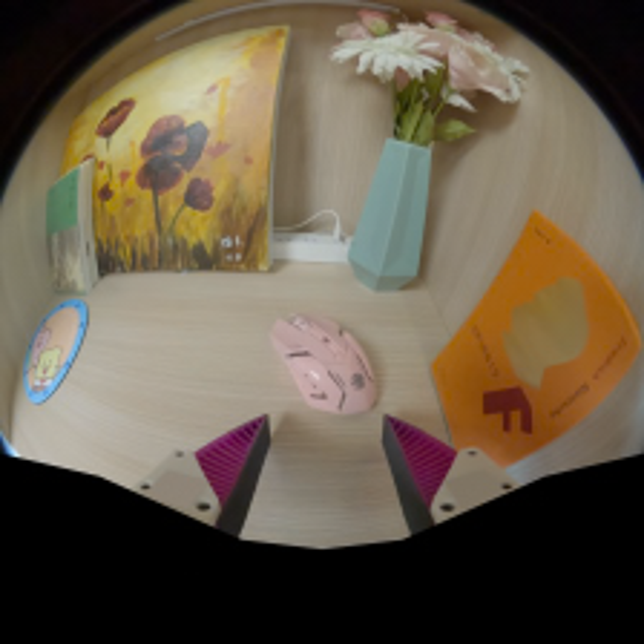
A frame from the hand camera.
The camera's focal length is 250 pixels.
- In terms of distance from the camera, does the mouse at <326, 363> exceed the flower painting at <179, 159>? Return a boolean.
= False
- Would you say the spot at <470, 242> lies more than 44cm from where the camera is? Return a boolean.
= False
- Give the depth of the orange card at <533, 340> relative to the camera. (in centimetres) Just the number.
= 12.1
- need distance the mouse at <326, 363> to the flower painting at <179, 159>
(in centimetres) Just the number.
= 31.3
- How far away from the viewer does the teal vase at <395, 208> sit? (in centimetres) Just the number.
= 24.4
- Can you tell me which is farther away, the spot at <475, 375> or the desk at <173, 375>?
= desk at <173, 375>
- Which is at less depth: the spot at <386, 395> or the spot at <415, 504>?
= spot at <415, 504>
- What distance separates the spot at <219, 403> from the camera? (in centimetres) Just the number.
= 20.2
